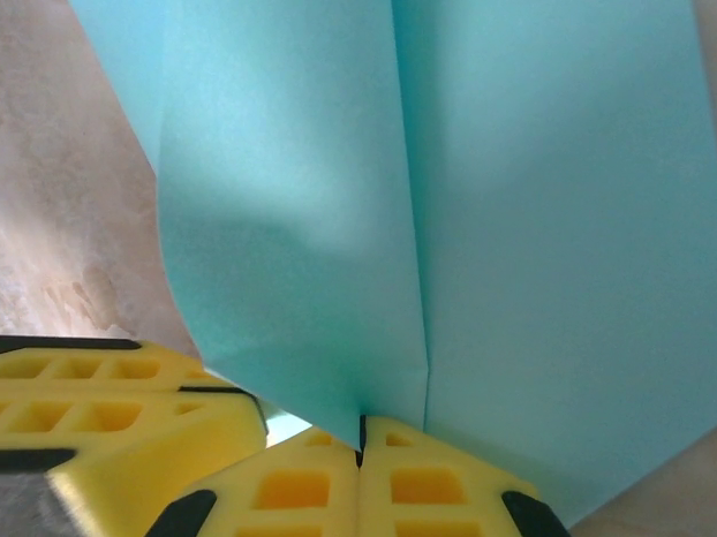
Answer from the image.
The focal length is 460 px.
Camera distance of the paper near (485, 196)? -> 6.5 centimetres.
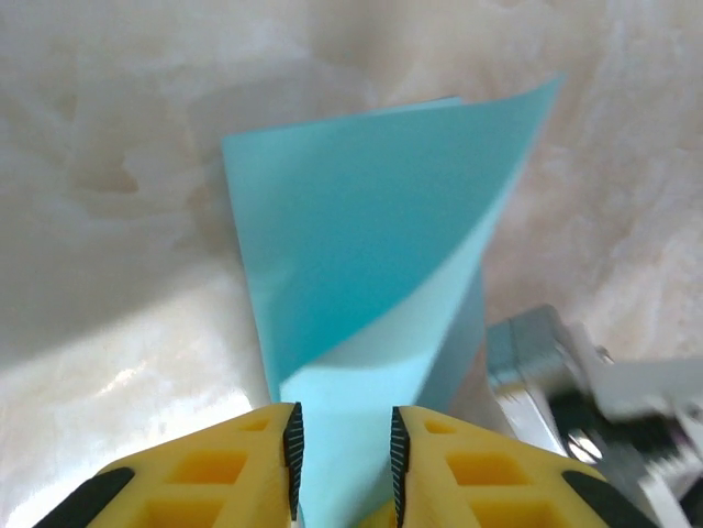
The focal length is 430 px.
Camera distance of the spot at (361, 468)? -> 16.3 centimetres.
